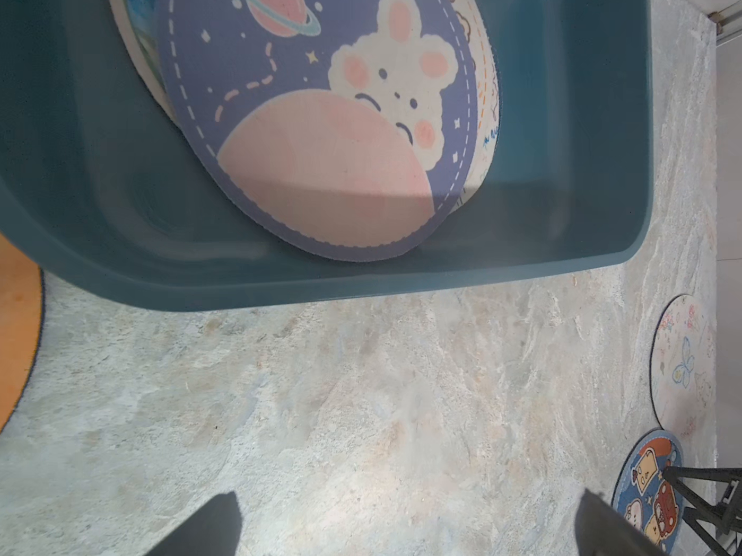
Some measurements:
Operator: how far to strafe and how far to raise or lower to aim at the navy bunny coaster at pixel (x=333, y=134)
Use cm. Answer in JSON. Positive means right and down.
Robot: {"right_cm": -4.3, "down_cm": -7.4}
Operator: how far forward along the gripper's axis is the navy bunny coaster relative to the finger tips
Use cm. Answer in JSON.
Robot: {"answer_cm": 14.4}
